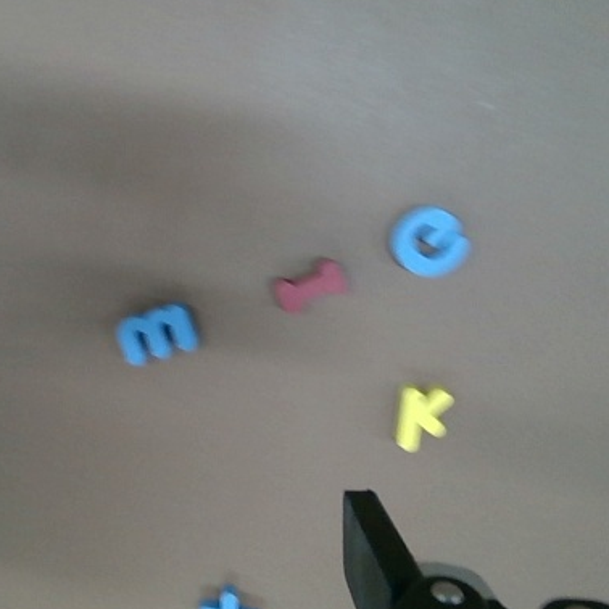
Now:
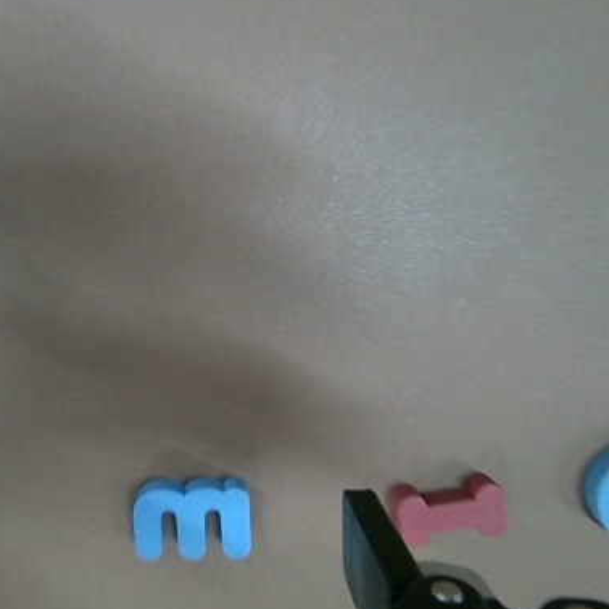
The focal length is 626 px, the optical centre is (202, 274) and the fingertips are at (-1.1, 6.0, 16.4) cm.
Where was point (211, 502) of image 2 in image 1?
[163, 319]
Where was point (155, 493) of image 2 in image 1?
[127, 322]
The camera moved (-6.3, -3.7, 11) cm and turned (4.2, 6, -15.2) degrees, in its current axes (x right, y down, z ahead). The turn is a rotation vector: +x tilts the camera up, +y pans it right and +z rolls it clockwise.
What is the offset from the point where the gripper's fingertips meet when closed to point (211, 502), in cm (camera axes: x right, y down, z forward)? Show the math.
Match in image 1: (163, 319)
Lens distortion: small
With the camera's turn undone = (163, 319) rotated by (-4.2, -6, 15.2) degrees = (80, 345)
Parallax in y = 345 - 502 = -157 px
Pixels from centre = 345 - 274 = 71 px
Depth = (focal length * move down - pixels from centre * move ahead) / parallax = (626 * (-3.7) - 71 * 11) / (-157) = (-2316.2 - 781) / (-157) = -3097.2 / (-157) = 19.7 cm
Right of the camera = (x - centre x) * depth / focal length = (211 - 202) * 19.7 / 626 = 0.3 cm
Down from the camera = (y - centre y) * depth / focal length = (502 - 274) * 19.7 / 626 = 7.2 cm
Offset = (right, down, depth) - fingertips = (0.3, 7.2, 19.7) - (-1.1, 6.0, 16.4) = (1.4, 1.2, 3.3) cm
If I closed now, would that point be between the fingertips? no
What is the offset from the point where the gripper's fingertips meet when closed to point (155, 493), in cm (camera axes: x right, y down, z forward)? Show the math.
Match in image 1: (127, 322)
Lens distortion: small
With the camera's turn undone = (127, 322) rotated by (-4.2, -6, 15.2) degrees = (43, 339)
Parallax in y = 339 - 493 = -154 px
Pixels from centre = 339 - 274 = 65 px
Depth = (focal length * move down - pixels from centre * move ahead) / parallax = (626 * (-3.7) - 65 * 11) / (-154) = (-2316.2 - 715) / (-154) = -3031.2 / (-154) = 19.7 cm
Right of the camera = (x - centre x) * depth / focal length = (155 - 202) * 19.7 / 626 = -1.5 cm
Down from the camera = (y - centre y) * depth / focal length = (493 - 274) * 19.7 / 626 = 6.9 cm
Offset = (right, down, depth) - fingertips = (-1.5, 6.9, 19.7) - (-1.1, 6.0, 16.4) = (-0.4, 0.9, 3.3) cm
If I closed now, would that point be between the fingertips? no
